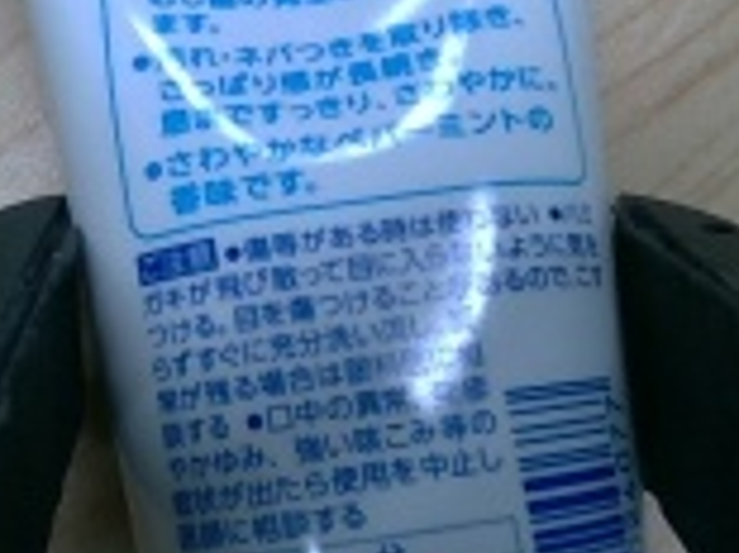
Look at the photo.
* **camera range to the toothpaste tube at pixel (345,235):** 8.5 centimeters.
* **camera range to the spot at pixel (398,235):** 8.5 centimeters.
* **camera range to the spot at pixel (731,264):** 8.2 centimeters.
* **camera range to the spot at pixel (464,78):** 9.1 centimeters.
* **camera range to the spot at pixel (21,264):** 7.6 centimeters.
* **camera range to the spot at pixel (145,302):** 8.5 centimeters.
